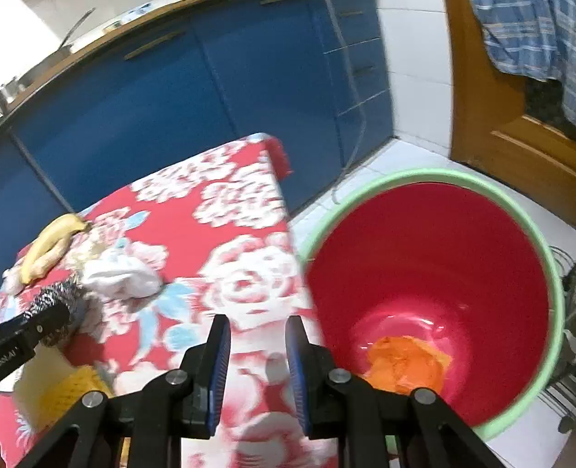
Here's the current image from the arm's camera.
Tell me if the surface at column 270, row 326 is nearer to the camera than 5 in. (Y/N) N
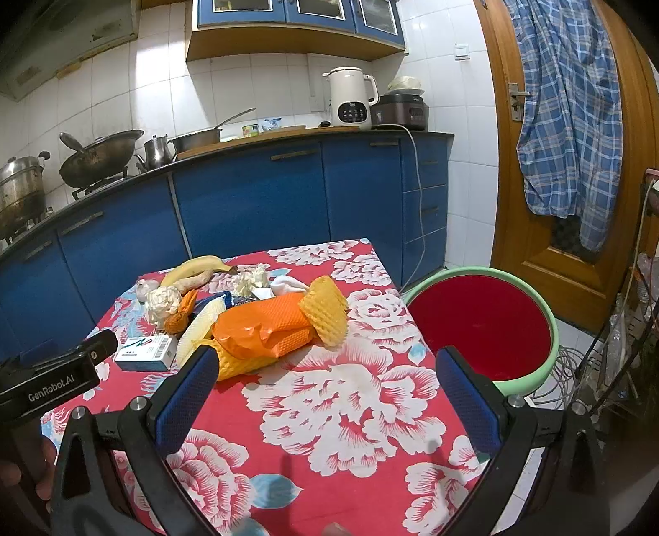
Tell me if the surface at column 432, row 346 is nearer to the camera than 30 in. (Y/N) Y
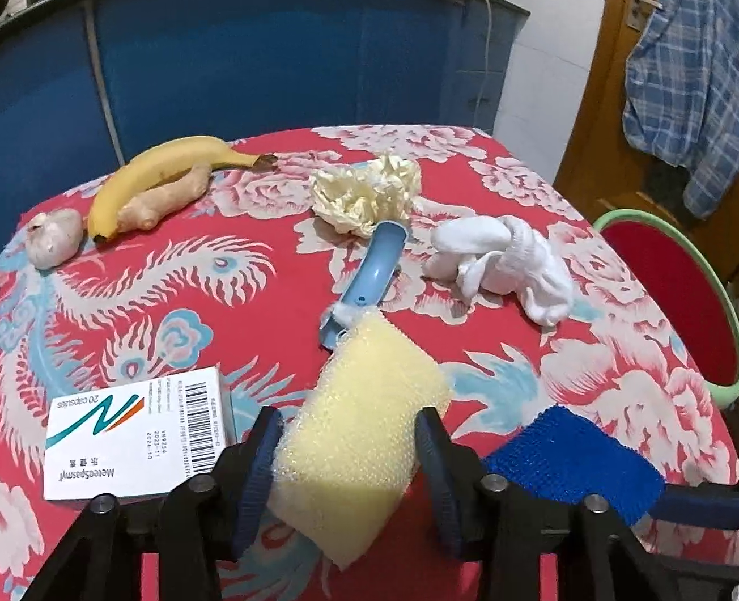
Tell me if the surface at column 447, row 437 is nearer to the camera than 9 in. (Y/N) Y
